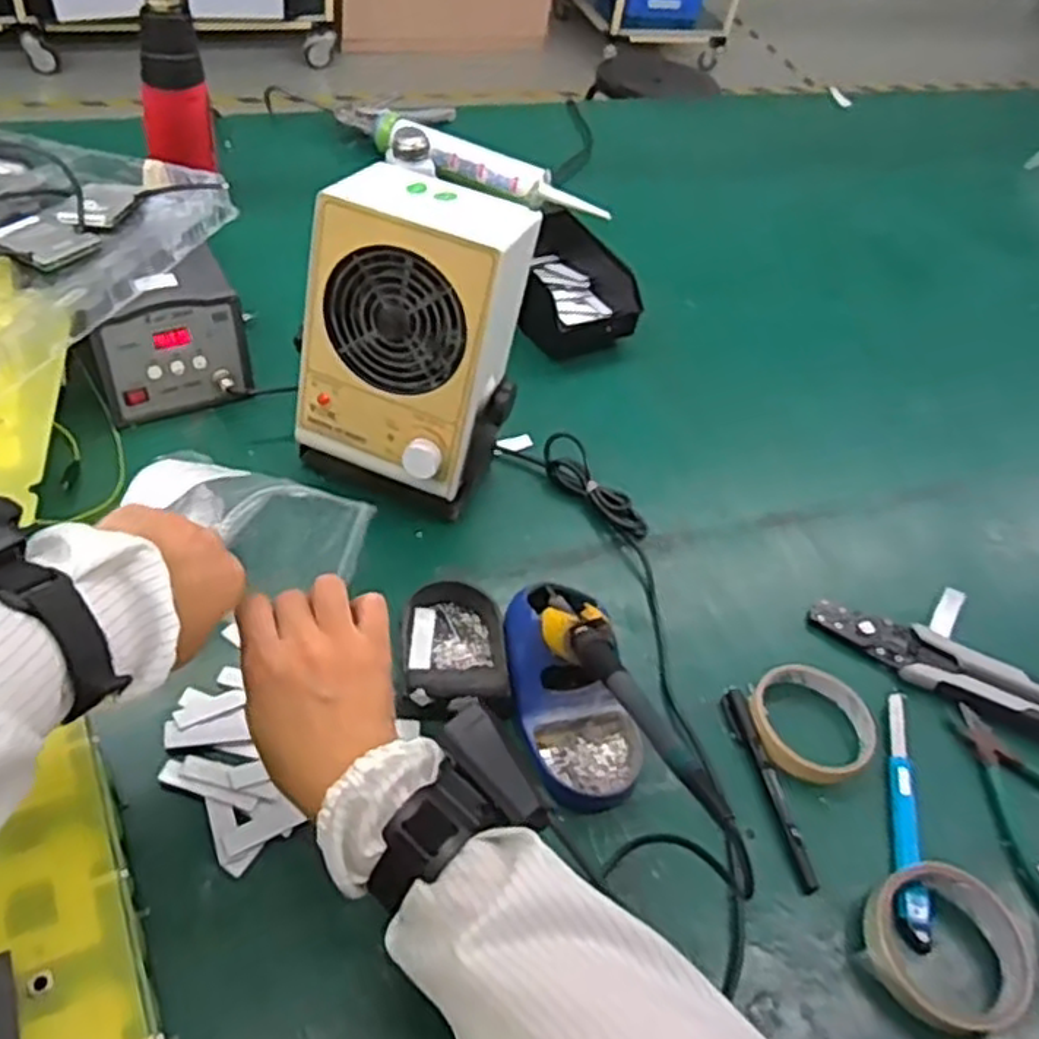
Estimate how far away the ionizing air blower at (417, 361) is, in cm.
69.8
